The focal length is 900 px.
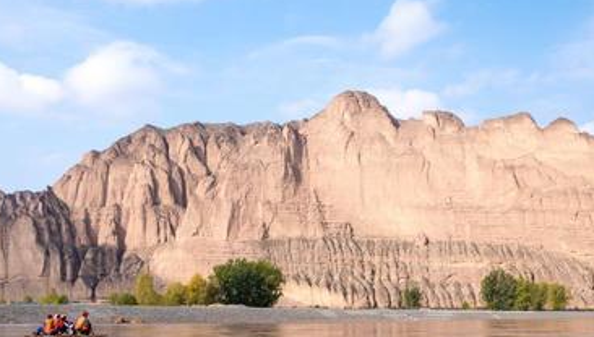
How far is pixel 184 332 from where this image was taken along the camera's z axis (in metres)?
44.2

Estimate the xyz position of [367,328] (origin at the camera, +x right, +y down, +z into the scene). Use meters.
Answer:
(4.04, 9.21, 52.44)

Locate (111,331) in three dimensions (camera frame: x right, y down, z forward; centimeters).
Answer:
(-992, 870, 4769)

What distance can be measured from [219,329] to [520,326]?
20013mm

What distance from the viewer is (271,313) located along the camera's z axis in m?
73.6

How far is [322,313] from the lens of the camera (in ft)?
255

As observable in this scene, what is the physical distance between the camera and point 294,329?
50336 millimetres

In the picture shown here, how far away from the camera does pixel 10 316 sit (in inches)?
2494

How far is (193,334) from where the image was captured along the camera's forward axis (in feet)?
138

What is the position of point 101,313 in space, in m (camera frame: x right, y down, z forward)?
(-14.80, 10.99, 67.49)

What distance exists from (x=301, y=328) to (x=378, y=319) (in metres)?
22.0

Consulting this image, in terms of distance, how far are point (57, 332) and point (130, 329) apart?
17.9 metres

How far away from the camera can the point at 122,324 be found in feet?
193

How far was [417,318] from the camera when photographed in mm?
79210

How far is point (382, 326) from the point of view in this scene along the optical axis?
56.1m
